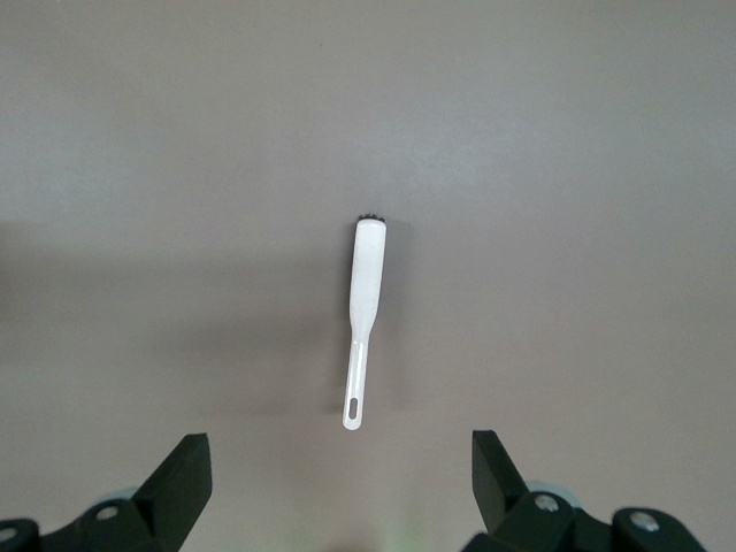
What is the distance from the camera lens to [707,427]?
26.73 inches

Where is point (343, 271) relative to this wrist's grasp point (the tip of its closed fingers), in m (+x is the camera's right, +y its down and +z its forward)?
(-0.029, -0.068, 0.471)

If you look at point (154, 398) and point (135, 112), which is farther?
point (154, 398)

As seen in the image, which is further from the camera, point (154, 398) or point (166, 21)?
point (154, 398)

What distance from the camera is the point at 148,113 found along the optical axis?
59.3cm

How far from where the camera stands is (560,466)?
2.271 ft

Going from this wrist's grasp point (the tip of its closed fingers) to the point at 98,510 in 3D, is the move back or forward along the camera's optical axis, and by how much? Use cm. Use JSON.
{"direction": "back", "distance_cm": 4.8}

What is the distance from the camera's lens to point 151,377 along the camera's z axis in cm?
66.5

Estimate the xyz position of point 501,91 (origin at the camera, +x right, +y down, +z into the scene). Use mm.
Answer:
(174, -247, 587)

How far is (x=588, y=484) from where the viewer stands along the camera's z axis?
69.8 centimetres

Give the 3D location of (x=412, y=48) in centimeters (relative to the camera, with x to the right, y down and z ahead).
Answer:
(5.4, -29.9, 57.7)

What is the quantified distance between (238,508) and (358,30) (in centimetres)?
72.9

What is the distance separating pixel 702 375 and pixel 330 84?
68.7cm

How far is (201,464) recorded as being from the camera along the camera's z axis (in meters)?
0.142

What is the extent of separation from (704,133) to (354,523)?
769 millimetres

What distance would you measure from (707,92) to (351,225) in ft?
1.666

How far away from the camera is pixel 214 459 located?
0.690 meters

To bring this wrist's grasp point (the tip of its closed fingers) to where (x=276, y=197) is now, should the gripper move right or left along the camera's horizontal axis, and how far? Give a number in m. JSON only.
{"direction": "left", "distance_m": 0.119}

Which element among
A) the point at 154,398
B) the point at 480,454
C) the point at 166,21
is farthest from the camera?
the point at 154,398

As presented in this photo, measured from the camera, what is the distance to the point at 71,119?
59.4cm

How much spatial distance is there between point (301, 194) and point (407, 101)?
0.189 meters

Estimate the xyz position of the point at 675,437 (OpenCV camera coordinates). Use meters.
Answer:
(0.472, 0.248, 0.682)

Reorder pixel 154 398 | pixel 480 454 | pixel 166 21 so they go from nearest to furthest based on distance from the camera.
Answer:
pixel 480 454
pixel 166 21
pixel 154 398

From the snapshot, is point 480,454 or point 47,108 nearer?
point 480,454

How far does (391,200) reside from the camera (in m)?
0.615

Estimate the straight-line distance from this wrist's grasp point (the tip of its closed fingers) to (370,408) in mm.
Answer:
530

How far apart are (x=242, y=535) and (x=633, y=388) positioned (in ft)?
2.155
